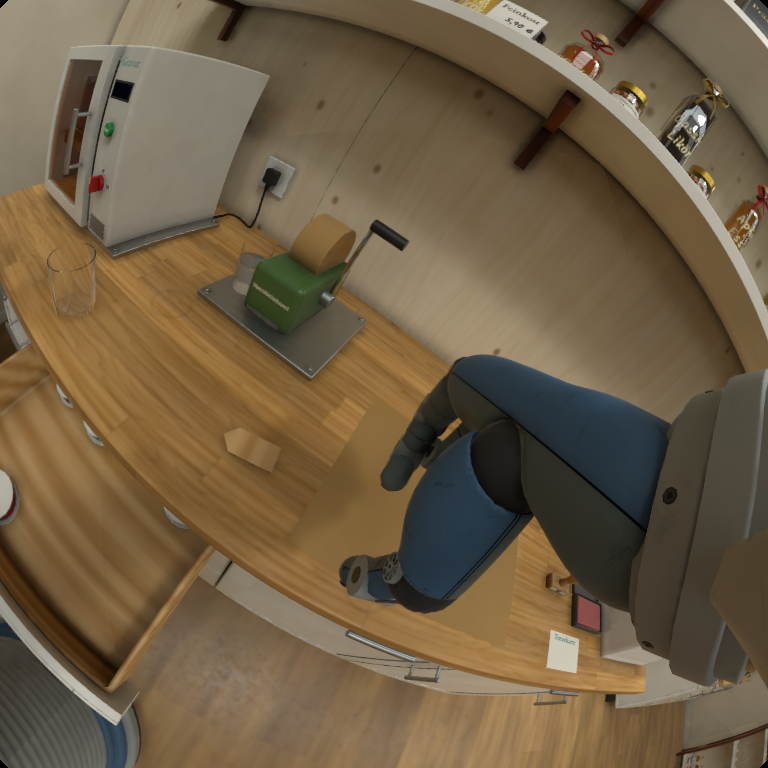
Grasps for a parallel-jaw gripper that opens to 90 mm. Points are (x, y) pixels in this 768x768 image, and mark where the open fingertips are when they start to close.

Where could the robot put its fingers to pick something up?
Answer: [[46, 292], [98, 281]]

